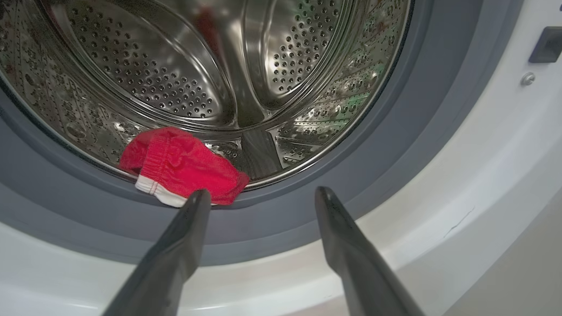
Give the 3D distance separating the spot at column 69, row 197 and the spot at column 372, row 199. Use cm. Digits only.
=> 24
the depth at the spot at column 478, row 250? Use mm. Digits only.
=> 258
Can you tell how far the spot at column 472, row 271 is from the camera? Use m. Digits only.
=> 0.28
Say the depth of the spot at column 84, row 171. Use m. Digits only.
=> 0.21
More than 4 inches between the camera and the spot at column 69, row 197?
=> Yes
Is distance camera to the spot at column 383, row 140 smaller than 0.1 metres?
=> No
